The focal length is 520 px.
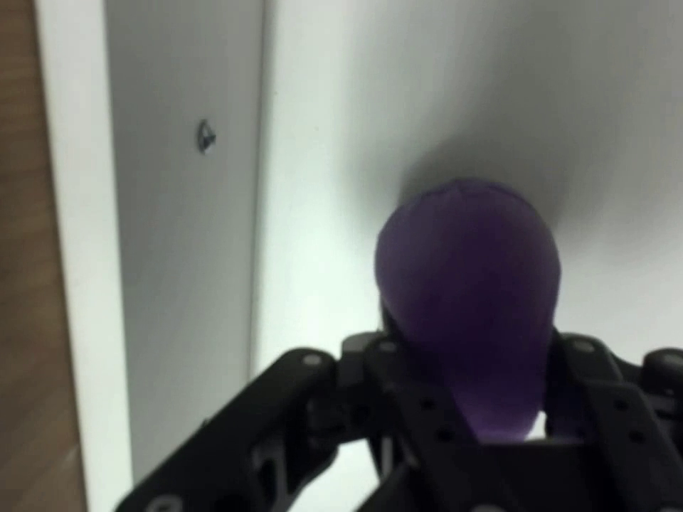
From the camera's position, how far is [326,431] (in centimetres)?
11.9

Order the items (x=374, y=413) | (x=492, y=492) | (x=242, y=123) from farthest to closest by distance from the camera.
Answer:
(x=242, y=123) → (x=374, y=413) → (x=492, y=492)

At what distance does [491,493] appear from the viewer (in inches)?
2.89

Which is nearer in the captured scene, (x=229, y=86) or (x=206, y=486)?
(x=206, y=486)

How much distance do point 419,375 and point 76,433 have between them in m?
0.08

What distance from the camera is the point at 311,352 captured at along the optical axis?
4.84 inches

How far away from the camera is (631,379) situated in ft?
0.40

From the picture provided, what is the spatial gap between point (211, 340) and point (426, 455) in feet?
0.30

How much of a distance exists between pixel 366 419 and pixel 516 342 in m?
0.04

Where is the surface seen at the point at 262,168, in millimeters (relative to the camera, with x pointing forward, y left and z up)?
(181, 27, 30)

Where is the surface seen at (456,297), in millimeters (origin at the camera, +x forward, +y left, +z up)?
(125, -28, -10)

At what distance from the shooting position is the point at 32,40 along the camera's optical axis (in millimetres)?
88

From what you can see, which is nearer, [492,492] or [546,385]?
[492,492]

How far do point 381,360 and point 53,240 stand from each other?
0.07 meters

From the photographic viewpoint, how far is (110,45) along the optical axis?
9.0 centimetres

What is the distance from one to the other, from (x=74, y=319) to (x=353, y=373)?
6.1cm

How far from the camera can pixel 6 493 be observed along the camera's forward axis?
0.10 m

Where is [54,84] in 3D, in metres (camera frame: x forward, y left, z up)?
(0.092, 0.050, 0.030)

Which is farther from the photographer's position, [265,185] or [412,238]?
[265,185]

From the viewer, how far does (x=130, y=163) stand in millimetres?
101

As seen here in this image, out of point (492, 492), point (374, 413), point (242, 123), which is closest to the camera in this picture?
point (492, 492)

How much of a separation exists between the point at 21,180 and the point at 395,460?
0.270 ft

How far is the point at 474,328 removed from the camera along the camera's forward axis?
0.12 meters
